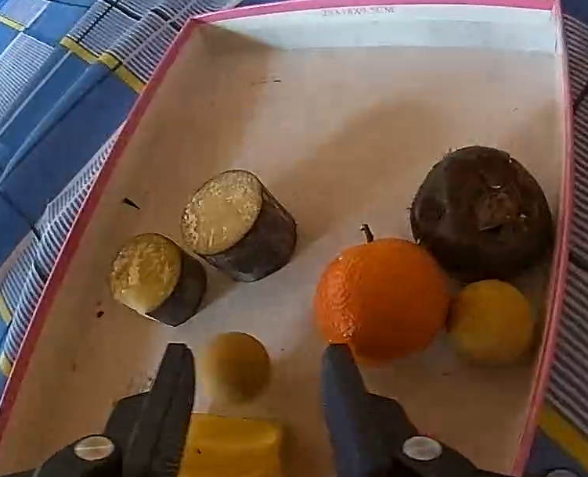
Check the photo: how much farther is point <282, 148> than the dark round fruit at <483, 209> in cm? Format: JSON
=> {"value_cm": 7.3}
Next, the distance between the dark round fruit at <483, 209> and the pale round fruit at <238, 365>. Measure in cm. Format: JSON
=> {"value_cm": 9.4}
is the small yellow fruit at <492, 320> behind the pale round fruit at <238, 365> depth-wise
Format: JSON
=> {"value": false}
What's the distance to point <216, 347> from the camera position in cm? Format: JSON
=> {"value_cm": 16.1}
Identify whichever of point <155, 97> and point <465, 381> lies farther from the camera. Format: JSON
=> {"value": "point <155, 97>"}
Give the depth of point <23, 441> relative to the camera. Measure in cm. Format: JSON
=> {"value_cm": 17.9}
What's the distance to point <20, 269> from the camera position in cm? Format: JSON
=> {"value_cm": 25.3}
